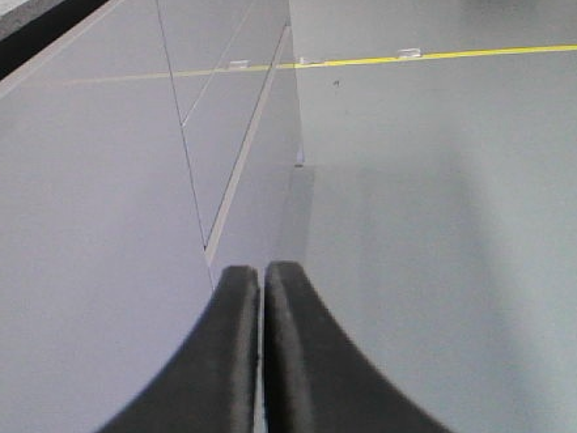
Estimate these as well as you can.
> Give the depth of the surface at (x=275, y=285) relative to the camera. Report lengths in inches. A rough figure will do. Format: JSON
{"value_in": 4}
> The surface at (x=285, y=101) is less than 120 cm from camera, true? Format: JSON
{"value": false}
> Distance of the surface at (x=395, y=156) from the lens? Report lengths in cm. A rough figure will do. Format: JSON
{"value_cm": 204}
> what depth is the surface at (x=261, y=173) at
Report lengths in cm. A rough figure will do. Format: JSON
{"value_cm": 128}
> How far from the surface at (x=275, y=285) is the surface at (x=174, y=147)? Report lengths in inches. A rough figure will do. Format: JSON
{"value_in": 27}
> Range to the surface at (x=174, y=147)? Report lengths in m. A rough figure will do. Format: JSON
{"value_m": 0.78}
